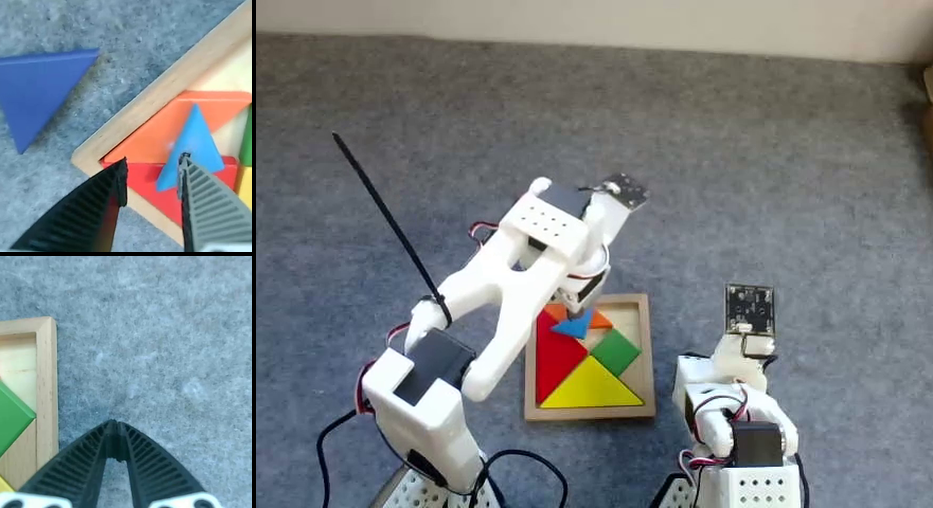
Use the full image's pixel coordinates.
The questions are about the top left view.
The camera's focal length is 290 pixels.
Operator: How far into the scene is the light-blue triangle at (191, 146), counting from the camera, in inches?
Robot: 5.3 in.
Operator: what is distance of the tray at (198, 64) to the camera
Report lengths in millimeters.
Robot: 121 mm.
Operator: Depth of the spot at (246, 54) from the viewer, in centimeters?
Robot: 12.4 cm.
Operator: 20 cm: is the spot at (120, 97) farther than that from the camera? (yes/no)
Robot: No.
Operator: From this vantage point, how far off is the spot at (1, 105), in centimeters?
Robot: 13.4 cm.
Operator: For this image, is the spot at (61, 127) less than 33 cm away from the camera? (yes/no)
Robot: Yes.
